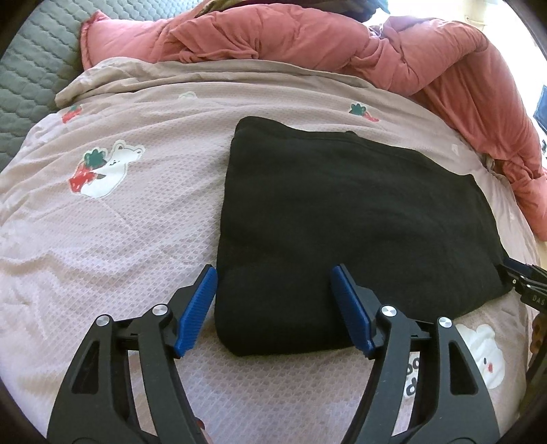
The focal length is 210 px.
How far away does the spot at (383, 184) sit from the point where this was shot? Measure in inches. About 7.3 in
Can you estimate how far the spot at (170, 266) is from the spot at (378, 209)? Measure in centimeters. About 16.1 cm
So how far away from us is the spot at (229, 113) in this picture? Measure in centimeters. About 24.5 cm
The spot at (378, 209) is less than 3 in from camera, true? No
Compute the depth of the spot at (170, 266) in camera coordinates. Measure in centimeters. About 12.9 cm
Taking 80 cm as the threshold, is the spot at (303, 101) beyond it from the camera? No
